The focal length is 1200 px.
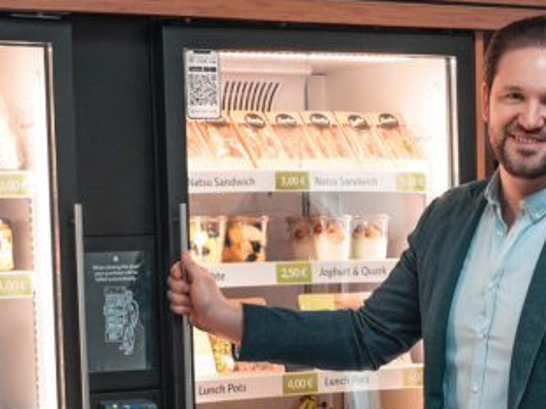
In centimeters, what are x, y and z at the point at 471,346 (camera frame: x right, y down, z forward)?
(37, 27, 228)

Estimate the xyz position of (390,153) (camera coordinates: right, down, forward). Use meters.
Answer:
(0.30, -0.13, 3.12)

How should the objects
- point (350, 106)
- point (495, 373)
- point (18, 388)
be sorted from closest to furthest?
1. point (495, 373)
2. point (18, 388)
3. point (350, 106)

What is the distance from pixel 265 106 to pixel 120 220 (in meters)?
0.71

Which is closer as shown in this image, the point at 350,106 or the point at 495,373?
the point at 495,373

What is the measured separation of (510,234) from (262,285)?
0.84 m

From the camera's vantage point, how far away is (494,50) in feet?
7.59

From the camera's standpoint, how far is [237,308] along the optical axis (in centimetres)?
261

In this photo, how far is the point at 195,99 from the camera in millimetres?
2710

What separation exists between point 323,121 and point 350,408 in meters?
0.76

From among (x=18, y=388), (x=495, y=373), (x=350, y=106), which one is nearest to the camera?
(x=495, y=373)

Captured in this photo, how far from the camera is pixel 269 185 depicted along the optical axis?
9.42 ft

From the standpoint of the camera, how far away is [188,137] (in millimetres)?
2927

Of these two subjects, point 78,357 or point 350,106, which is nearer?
point 78,357

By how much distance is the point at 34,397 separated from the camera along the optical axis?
2.69 m

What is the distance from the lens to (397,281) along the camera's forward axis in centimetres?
260

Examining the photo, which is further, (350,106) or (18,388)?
(350,106)

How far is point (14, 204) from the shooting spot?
2742mm

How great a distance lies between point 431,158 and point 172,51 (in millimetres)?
814

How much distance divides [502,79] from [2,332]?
1.30 meters

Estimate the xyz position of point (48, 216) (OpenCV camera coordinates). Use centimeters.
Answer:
(-49, 3, 258)

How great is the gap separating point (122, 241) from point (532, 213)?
904 mm

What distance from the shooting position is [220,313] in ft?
8.53
